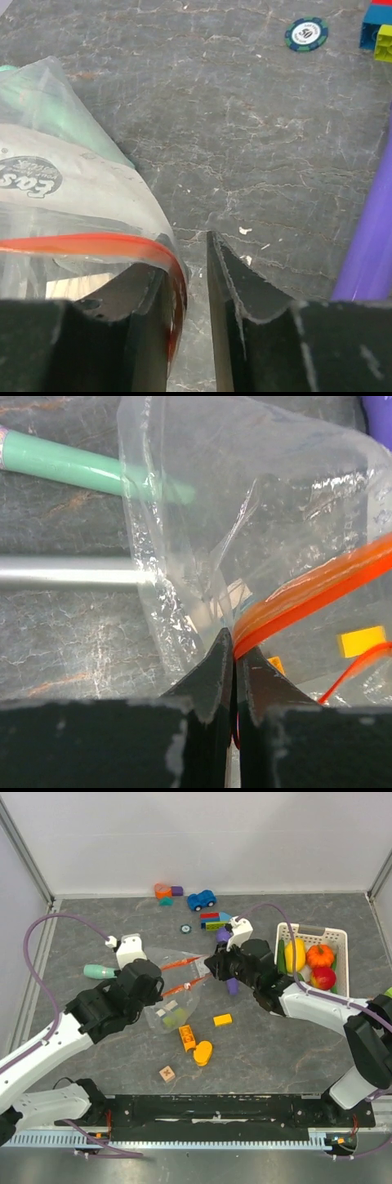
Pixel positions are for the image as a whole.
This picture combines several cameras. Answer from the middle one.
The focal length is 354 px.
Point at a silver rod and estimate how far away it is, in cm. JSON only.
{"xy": [36, 569], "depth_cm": 30.4}
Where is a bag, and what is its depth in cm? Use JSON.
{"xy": [256, 462], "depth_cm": 37.6}
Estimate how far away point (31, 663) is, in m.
0.320
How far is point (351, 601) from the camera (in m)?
0.388
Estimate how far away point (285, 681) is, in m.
0.092
